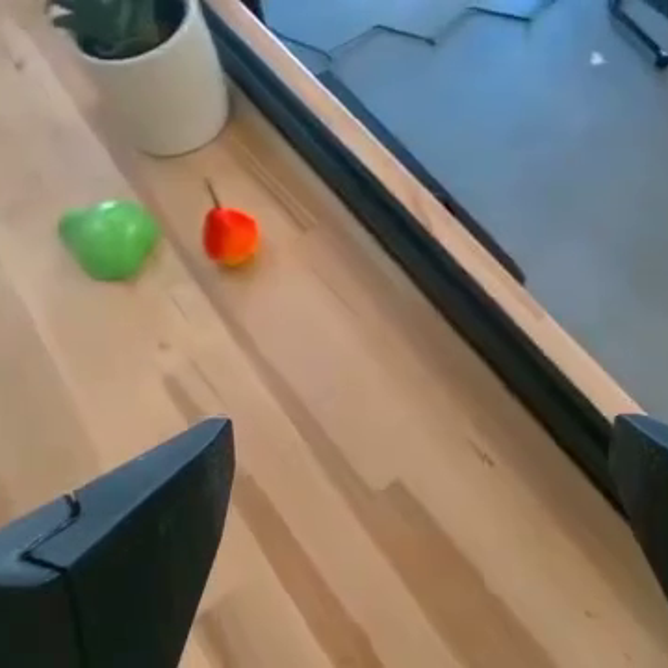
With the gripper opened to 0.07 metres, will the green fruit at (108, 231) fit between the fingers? Yep.
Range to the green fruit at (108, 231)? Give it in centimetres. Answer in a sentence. The range from the camera to the green fruit at (108, 231) is 33.9 centimetres.
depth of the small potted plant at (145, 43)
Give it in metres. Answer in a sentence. In this image, the depth of the small potted plant at (145, 43) is roughly 0.336 metres.
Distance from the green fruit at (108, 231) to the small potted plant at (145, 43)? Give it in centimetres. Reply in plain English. Straight-line distance, the small potted plant at (145, 43) to the green fruit at (108, 231): 10.7 centimetres.
